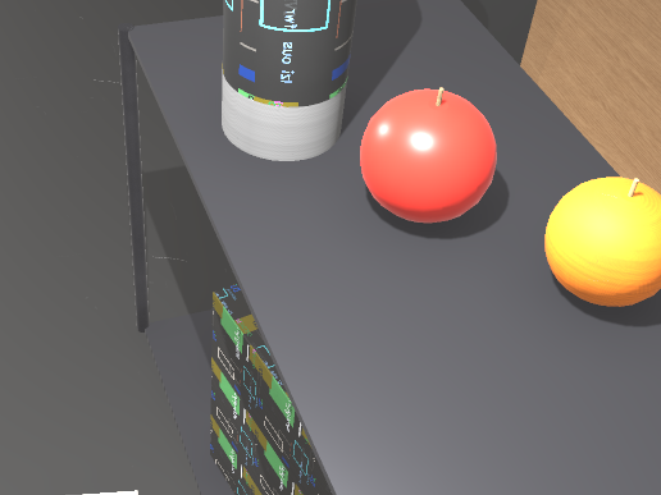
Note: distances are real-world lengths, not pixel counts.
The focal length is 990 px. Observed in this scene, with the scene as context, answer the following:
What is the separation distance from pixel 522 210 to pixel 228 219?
0.570 ft

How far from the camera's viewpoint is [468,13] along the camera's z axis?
755mm

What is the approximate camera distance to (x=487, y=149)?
539 millimetres

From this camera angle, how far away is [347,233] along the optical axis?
562 millimetres

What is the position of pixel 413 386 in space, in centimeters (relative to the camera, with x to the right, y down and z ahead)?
(4.0, 6.8, 48.4)

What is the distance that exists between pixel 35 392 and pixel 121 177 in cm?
29.7

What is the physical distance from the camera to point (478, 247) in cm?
56.3

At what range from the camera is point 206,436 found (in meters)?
0.826

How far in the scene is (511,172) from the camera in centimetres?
61.7

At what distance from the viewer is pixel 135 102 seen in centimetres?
73.7

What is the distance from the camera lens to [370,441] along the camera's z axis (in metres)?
0.458

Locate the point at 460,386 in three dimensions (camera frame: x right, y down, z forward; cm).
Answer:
(6.4, 6.9, 48.7)

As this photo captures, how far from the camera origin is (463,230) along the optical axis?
1.878ft

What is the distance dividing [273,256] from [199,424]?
0.335m

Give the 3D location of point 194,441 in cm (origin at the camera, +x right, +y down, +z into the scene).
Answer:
(-11.3, 16.2, 82.1)
